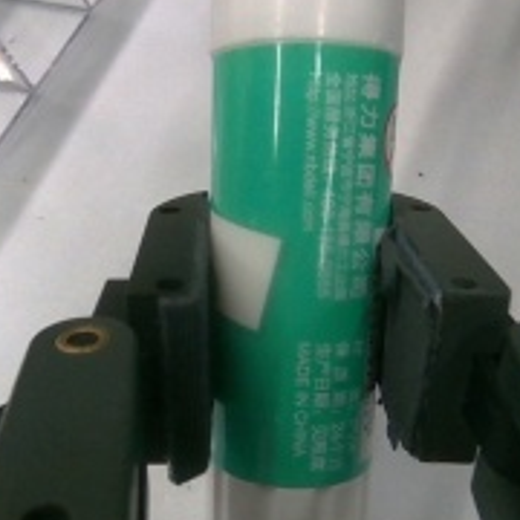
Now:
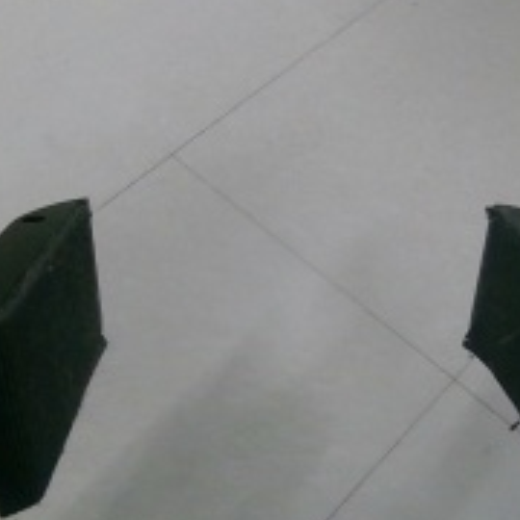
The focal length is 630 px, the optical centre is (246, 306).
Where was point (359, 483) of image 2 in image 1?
out of view
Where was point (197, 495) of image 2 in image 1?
out of view
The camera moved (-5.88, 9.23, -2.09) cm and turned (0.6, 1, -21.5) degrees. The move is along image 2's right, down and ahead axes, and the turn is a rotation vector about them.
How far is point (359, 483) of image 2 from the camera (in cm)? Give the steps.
In image 1: out of view, so can't triangulate
Depth by eye: about 12.5 cm
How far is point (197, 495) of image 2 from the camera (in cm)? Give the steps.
In image 1: out of view, so can't triangulate
Depth by eye: about 12.5 cm
